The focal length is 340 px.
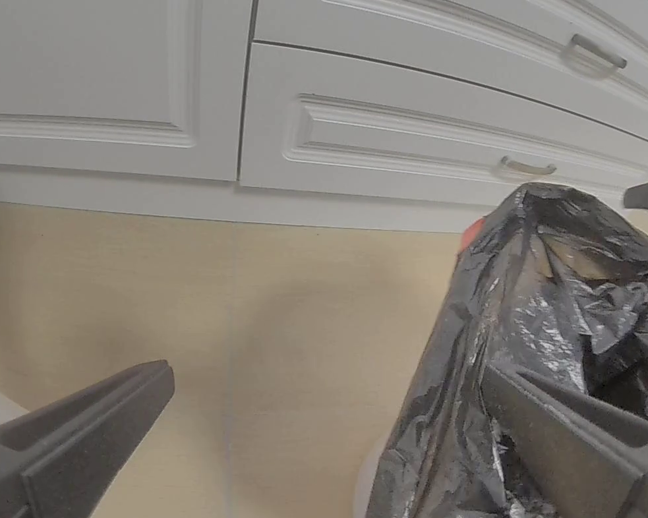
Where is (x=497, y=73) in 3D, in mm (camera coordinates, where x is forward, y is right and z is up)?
(320, 197, 202)

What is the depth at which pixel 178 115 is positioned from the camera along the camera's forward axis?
324 mm

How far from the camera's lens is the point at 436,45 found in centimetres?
29.0

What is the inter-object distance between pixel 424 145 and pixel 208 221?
1.015 feet

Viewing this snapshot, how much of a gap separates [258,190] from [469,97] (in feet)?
0.932

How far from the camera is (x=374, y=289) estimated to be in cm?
46.5

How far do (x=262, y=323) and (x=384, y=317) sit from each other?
0.508ft

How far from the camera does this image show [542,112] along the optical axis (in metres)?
0.368

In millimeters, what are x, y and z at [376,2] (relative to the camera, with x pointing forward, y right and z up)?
(253, 49, 230)

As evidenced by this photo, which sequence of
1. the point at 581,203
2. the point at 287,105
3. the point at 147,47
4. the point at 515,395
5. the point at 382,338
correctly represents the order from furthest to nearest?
1. the point at 382,338
2. the point at 287,105
3. the point at 147,47
4. the point at 581,203
5. the point at 515,395

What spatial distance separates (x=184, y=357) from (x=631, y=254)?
402 millimetres

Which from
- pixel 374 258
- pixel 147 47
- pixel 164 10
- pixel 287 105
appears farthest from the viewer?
pixel 374 258

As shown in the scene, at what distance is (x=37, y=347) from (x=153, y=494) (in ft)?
0.656

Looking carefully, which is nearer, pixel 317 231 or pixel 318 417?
pixel 318 417

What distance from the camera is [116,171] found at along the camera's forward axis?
368mm

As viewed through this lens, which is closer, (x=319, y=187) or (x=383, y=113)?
(x=383, y=113)

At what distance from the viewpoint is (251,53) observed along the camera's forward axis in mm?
281

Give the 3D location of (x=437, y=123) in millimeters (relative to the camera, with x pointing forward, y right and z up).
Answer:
(373, 136, 158)

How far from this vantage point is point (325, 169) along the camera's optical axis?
1.338 ft

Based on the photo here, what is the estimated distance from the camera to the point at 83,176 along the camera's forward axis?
14.74 inches

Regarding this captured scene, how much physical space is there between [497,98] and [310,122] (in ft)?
0.742

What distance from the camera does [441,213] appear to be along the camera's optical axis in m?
0.514

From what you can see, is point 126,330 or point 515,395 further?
point 126,330
